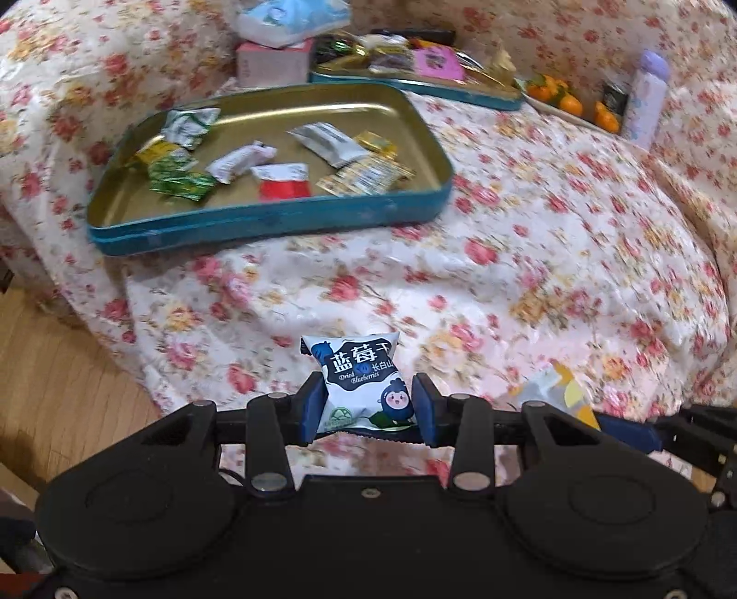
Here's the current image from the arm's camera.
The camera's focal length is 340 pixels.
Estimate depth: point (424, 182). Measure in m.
0.291
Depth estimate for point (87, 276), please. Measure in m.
0.237
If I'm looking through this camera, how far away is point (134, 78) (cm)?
22.8
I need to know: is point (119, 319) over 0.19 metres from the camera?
Yes
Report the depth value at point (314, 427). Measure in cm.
10.8
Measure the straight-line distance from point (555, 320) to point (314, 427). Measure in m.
0.218
